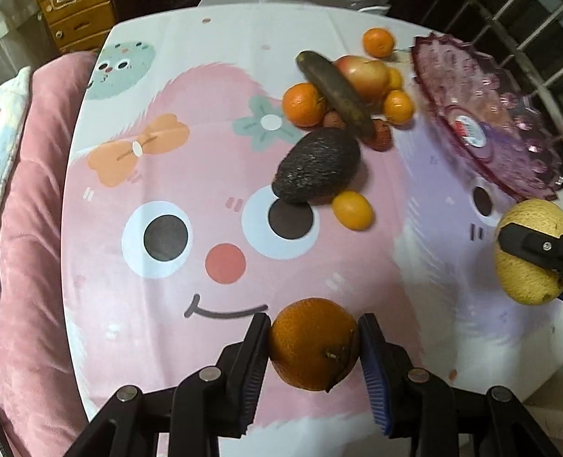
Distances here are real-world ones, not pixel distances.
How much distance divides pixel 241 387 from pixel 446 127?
10.54 inches

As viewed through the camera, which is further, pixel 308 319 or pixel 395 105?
pixel 395 105

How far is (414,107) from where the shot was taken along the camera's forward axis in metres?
0.274

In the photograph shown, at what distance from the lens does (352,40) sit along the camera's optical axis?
343 mm

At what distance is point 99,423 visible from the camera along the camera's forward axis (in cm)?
5.0

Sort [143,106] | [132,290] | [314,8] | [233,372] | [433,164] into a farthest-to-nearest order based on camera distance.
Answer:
[314,8]
[433,164]
[143,106]
[132,290]
[233,372]

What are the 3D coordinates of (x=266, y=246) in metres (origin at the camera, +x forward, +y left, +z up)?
(0.242, 0.013, -0.016)

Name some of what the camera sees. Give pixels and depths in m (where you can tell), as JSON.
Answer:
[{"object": "pink cushioned seat", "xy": [21, 214]}, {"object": "apple", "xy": [364, 74], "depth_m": 0.250}, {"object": "blackened banana", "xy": [334, 92], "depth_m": 0.231}, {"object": "dark avocado", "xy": [316, 164], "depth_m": 0.217}, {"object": "pink cartoon-face cloth", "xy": [150, 196], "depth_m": 0.242}, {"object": "table", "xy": [434, 268], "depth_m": 0.257}]

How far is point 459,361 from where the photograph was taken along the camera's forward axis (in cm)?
23.2

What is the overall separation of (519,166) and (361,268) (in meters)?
0.300

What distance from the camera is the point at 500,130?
33.1 centimetres

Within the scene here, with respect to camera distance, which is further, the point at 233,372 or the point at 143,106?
the point at 143,106

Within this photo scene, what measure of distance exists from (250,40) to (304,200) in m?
0.249

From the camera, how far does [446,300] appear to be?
0.815ft

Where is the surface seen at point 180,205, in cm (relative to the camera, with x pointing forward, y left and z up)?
(24.3, 9.1, 2.1)

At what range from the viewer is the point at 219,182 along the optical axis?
254 mm

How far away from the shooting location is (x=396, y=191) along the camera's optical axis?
0.903 feet

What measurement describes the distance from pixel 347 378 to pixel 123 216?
0.815ft
